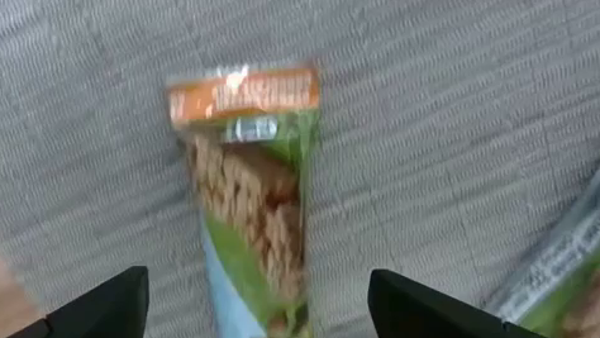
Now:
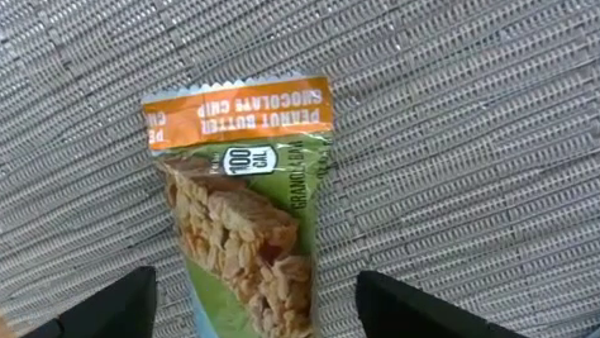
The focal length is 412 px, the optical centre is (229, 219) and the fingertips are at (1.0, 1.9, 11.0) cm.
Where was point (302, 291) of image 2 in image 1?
[298, 236]
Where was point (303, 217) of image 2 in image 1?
[299, 174]
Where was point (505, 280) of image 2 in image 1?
[449, 233]
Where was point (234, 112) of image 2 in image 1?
[242, 92]
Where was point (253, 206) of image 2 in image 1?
[260, 165]
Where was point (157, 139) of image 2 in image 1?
[177, 114]
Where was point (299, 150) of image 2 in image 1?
[295, 122]
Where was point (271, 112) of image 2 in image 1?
[271, 93]
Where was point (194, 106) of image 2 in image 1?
[208, 88]
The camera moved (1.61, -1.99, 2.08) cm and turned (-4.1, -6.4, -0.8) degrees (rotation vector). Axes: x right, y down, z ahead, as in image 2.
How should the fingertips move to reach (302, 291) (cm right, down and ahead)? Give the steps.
In image 1: (298, 236)
Lens distortion: small
With the camera's turn undone = (298, 236) rotated by (4.1, 6.4, 0.8) degrees = (346, 208)
Shift in y = 208 - 291 = -83 px
Pixels from centre = 208 - 219 = -11 px
Depth = (focal length * move down - pixels from centre * move ahead) / shift = (412 * (-1.99) - (-11) * 2.08) / (-83) = (-819.88 - (-22.88)) / (-83) = -797 / (-83) = 9.6 cm
Right of the camera = (x - centre x) * depth / focal length = (302 - 229) * 9.6 / 412 = 1.7 cm
Down from the camera = (y - centre y) * depth / focal length = (291 - 219) * 9.6 / 412 = 1.7 cm
Offset = (right, down, depth) - fingertips = (1.7, 1.7, 9.6) - (1.0, 1.9, 11.0) = (0.7, -0.2, -1.4) cm
Between the fingers? yes
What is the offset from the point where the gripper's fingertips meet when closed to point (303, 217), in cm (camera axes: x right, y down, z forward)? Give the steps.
In image 1: (299, 174)
Lens distortion: small
With the camera's turn undone = (299, 174) rotated by (4.1, 6.4, 0.8) degrees = (349, 144)
Shift in y = 144 - 217 = -73 px
Pixels from centre = 144 - 219 = -75 px
Depth = (focal length * move down - pixels from centre * move ahead) / shift = (412 * (-1.99) - (-75) * 2.08) / (-73) = (-819.88 - (-156)) / (-73) = -663.88 / (-73) = 9.1 cm
Right of the camera = (x - centre x) * depth / focal length = (303 - 229) * 9.1 / 412 = 1.6 cm
Down from the camera = (y - centre y) * depth / focal length = (217 - 219) * 9.1 / 412 = 0.0 cm
Offset = (right, down, depth) - fingertips = (1.6, 0.0, 9.1) - (1.0, 1.9, 11.0) = (0.6, -1.9, -1.9) cm
Between the fingers? no
